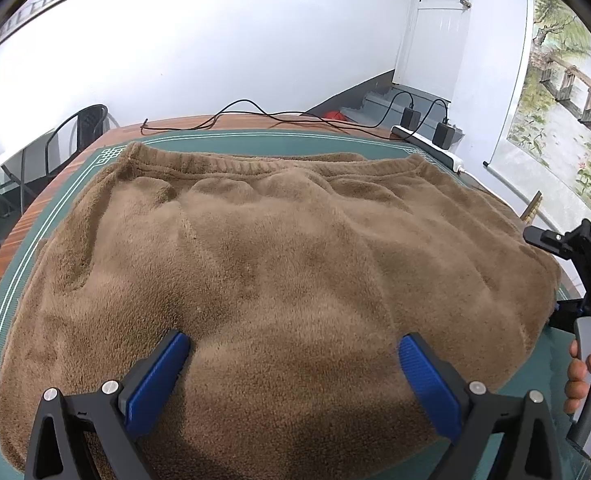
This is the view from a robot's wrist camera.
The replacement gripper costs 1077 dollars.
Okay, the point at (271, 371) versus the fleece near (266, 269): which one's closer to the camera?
point at (271, 371)
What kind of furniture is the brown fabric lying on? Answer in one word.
Table
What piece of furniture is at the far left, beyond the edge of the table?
A dark chair
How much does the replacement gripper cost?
The replacement gripper costs 1077 dollars.
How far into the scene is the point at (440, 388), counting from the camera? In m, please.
0.06
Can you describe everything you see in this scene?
A brown piece of soft fabric is spread over a table with a green covering, and black gripper jaws with blue pads reach in from the bottom. Black cables run to adapters plugged into a white power strip at the back. A dark chair is at the left, and part of another black device and some fingers show at the right edge.
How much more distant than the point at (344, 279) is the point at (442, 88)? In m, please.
1.23
